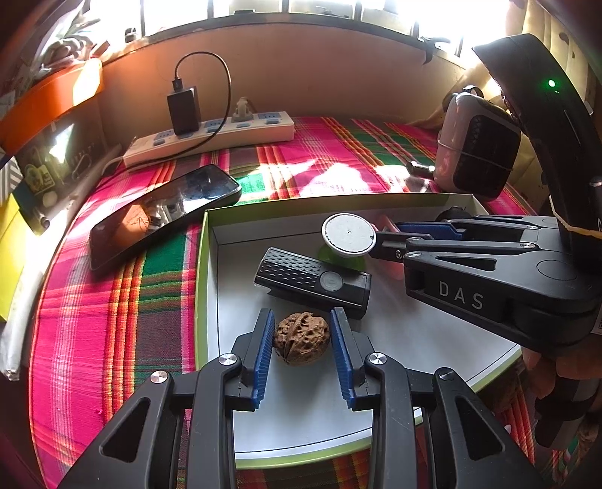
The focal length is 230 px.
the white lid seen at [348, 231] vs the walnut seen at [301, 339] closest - The walnut.
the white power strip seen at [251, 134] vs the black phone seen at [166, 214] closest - The black phone.
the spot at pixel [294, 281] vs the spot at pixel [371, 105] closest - The spot at pixel [294, 281].
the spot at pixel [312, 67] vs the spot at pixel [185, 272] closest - The spot at pixel [185, 272].
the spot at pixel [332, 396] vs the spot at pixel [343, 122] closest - The spot at pixel [332, 396].
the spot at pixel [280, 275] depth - 5 in.
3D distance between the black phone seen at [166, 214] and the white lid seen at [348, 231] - 6 in.
